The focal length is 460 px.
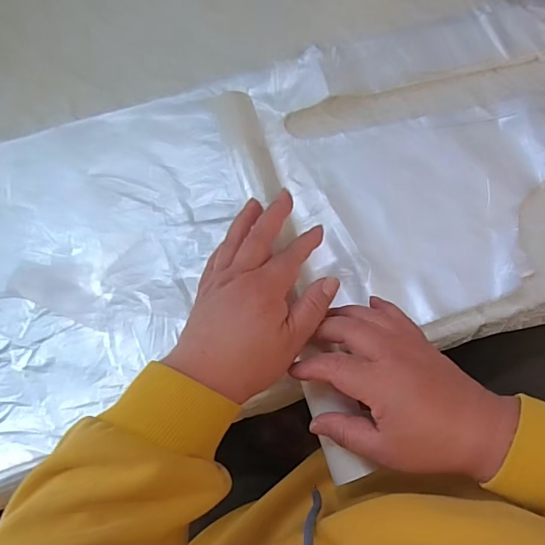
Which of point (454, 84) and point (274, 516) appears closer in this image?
point (274, 516)

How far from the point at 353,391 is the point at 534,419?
0.397 ft

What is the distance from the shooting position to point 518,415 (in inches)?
10.60

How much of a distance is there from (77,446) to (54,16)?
47.1cm

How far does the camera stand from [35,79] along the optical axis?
1.794ft

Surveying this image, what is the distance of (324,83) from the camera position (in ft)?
1.566

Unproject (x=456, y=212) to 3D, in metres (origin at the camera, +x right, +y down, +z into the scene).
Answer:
(0.176, -0.057, 0.422)

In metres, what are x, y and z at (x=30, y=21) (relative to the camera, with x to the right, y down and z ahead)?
(-0.236, -0.251, 0.569)

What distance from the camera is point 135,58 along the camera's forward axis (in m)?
0.550

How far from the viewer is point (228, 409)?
331mm

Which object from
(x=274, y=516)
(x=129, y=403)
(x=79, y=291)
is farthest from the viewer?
(x=79, y=291)

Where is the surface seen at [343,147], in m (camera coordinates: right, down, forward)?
(0.075, -0.121, 0.465)

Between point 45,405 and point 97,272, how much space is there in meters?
0.119

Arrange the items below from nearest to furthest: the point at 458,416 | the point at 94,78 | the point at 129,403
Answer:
the point at 458,416 < the point at 129,403 < the point at 94,78

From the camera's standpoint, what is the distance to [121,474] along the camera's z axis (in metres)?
0.272

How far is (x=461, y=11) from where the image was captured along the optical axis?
493 mm

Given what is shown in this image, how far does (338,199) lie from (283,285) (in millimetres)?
135

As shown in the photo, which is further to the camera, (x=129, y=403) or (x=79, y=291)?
(x=79, y=291)

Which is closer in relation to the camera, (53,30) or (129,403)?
(129,403)

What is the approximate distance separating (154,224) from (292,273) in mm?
164

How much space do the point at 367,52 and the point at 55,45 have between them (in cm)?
32.0

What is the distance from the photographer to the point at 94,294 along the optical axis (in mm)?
441

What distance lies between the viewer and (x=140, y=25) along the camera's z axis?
56.3cm
